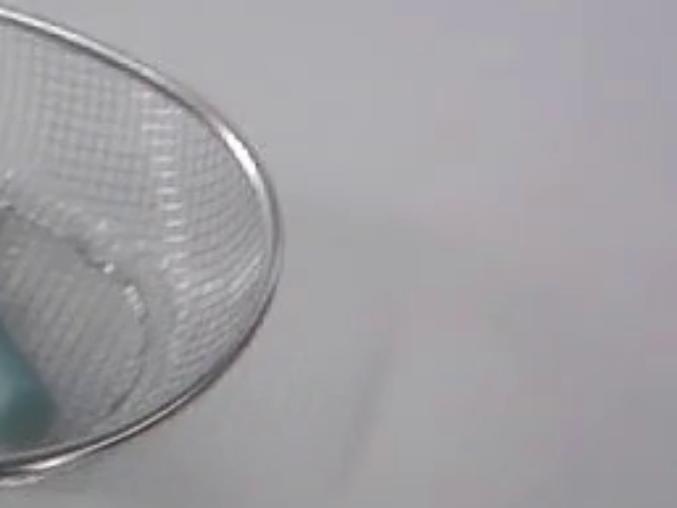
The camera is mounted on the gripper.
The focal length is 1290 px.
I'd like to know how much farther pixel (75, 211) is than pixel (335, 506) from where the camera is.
~3.0 inches
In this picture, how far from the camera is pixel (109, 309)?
~19.8 inches
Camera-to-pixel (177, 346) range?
~19.2 inches
